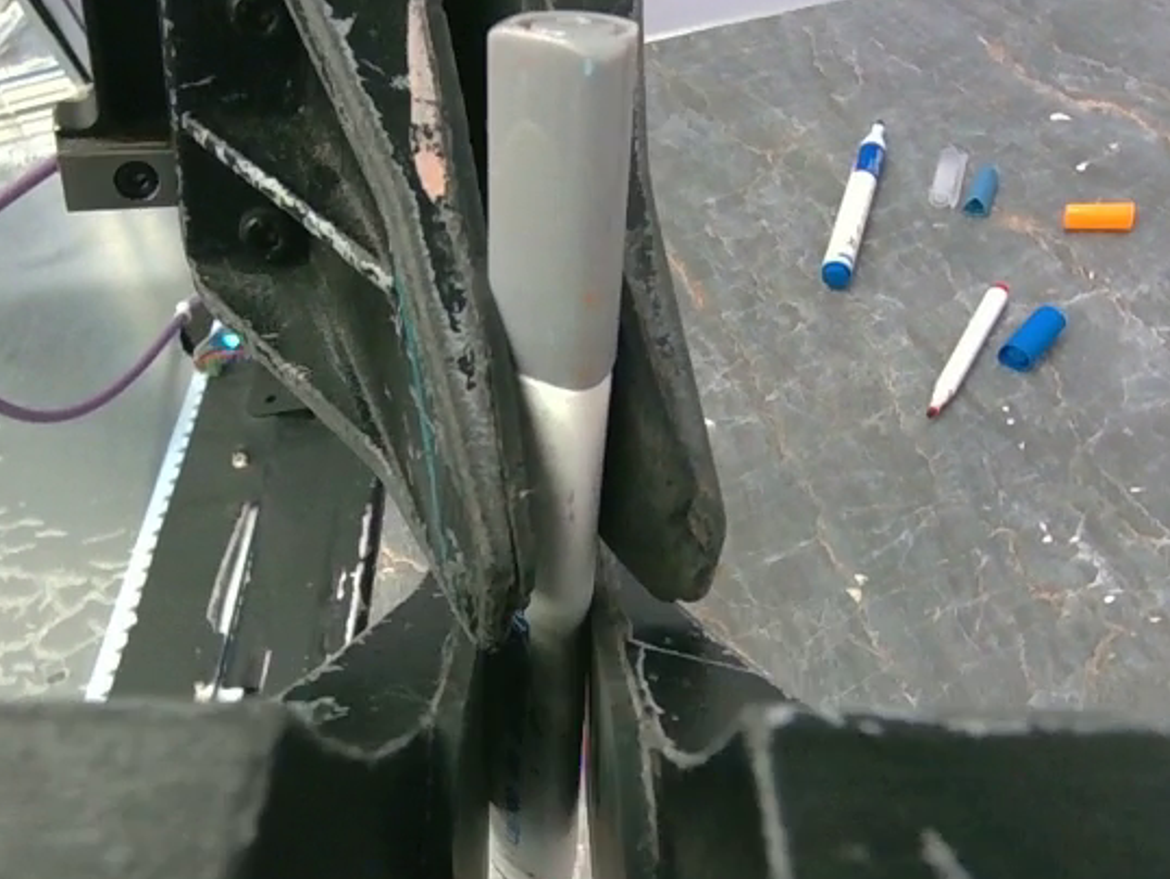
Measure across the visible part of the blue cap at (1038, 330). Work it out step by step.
Physical size ≈ 3.5 cm
Opposite edges: (1010, 368), (1056, 308)
Apparent size = √((1056 - 1010)² + (368 - 308)²) = 76 px
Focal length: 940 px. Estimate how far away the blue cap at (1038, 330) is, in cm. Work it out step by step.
Distance = focal length × physical size / apparent size = 940 × 3.5 / 76 = 43.3 cm
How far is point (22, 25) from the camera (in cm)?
99.3
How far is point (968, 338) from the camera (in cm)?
43.3
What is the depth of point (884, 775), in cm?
3.3
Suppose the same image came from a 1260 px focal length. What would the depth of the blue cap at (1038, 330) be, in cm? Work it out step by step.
Distance = focal length × physical size / apparent size = 1260 × 3.5 / 76 = 58.0 cm
